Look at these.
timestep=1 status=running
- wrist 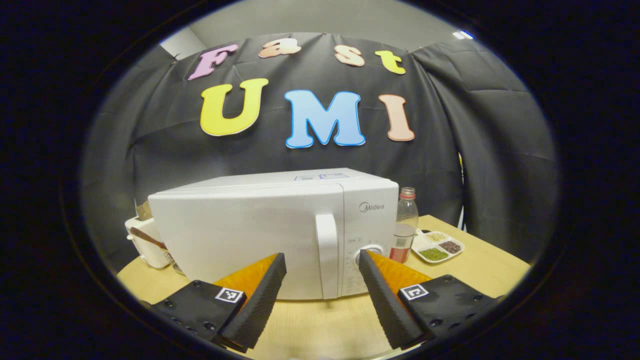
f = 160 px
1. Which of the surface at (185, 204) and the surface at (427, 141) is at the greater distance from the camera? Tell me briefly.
Probably the surface at (427, 141).
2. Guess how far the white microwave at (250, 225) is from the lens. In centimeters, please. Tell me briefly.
Estimated at 18.4 centimetres.
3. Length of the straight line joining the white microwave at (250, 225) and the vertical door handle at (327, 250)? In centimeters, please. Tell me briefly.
About 10.3 centimetres.
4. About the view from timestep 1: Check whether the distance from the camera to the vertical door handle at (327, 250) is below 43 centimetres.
yes
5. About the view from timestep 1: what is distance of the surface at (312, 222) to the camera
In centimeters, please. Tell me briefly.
Somewhere near 18.9 centimetres.
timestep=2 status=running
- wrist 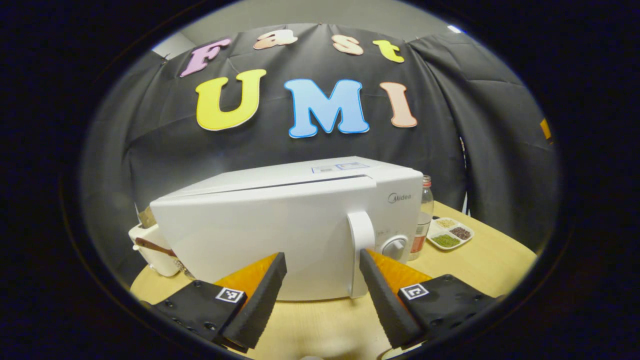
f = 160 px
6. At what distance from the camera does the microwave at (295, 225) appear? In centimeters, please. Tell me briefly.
16.5 centimetres.
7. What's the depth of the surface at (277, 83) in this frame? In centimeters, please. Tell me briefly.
Approximately 56.2 centimetres.
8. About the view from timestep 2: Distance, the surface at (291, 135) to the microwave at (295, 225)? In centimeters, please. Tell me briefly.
Close to 52.6 centimetres.
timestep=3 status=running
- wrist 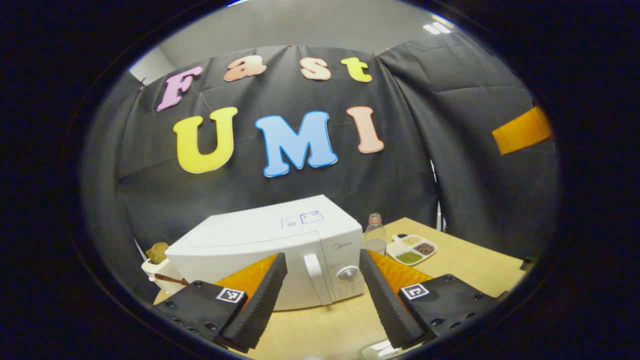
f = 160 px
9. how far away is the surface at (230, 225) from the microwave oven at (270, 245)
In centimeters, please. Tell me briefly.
approx 18.3 centimetres
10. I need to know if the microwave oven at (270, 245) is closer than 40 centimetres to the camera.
yes
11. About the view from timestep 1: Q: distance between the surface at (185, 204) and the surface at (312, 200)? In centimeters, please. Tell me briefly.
18.9 centimetres
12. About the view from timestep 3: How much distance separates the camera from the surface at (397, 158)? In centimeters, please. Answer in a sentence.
That's 85.6 centimetres.
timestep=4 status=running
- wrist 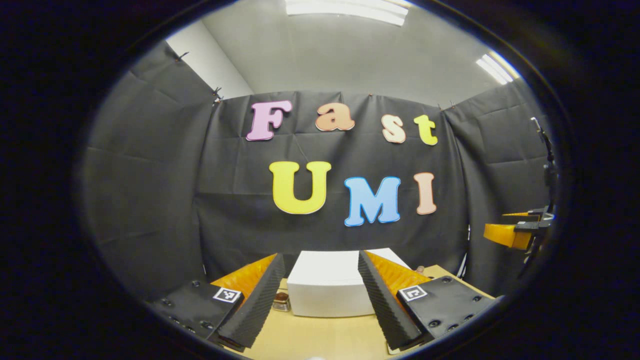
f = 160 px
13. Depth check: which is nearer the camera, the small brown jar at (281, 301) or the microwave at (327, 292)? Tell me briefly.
Going with the microwave.
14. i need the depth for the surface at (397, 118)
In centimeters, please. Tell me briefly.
Approximately 101.0 centimetres.
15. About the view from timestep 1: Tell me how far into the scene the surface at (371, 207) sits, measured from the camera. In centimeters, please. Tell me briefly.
19.0 centimetres.
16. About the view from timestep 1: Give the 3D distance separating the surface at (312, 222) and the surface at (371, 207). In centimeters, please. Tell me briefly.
~7.5 centimetres
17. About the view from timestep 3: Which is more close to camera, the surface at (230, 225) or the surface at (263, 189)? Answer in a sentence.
That's the surface at (230, 225).
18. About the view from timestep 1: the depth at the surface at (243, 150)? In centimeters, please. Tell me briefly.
Maybe 59.9 centimetres.
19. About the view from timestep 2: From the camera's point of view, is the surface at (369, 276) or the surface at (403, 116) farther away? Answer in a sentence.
The surface at (403, 116) is the more distant one.
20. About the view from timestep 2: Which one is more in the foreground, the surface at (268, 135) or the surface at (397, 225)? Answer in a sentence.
The closer one is the surface at (397, 225).
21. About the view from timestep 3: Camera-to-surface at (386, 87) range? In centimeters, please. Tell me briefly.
Around 87.9 centimetres.
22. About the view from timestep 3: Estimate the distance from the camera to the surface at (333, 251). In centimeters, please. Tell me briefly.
Around 25.5 centimetres.
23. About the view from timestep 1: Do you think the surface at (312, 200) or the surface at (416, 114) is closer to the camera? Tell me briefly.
The surface at (312, 200), I think.
